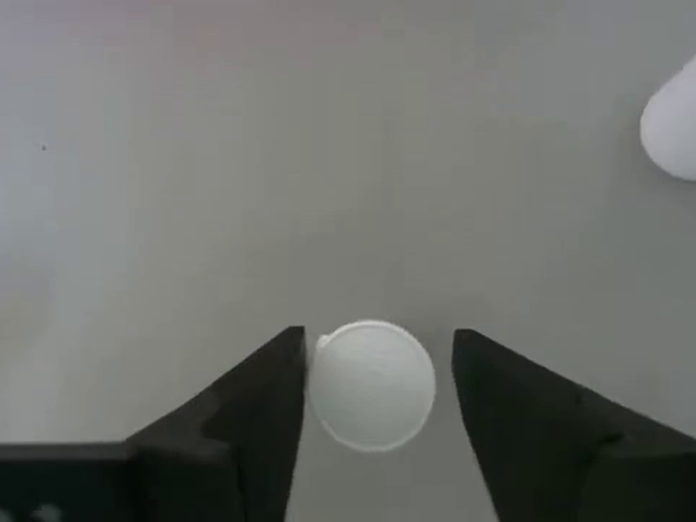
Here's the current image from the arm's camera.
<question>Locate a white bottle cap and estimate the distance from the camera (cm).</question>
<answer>(370, 384), 10.7 cm</answer>
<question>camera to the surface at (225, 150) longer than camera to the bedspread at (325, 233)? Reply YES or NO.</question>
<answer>I can't see the bedspread here.</answer>
